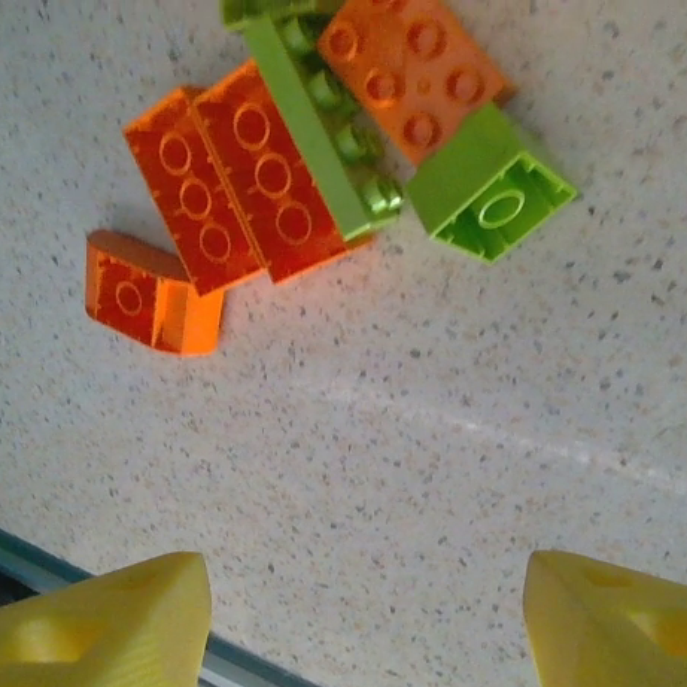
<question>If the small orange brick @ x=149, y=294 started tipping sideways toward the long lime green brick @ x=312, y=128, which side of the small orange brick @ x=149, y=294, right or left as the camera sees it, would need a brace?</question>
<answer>right</answer>
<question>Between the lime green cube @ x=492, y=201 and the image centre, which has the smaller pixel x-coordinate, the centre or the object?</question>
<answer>the centre</answer>
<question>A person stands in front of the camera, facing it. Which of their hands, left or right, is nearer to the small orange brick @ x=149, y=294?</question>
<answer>right</answer>
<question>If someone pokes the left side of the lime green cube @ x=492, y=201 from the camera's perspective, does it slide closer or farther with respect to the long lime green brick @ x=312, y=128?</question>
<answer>farther</answer>
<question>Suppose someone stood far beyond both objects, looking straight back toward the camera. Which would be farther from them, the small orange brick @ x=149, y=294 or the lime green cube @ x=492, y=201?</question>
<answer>the lime green cube</answer>
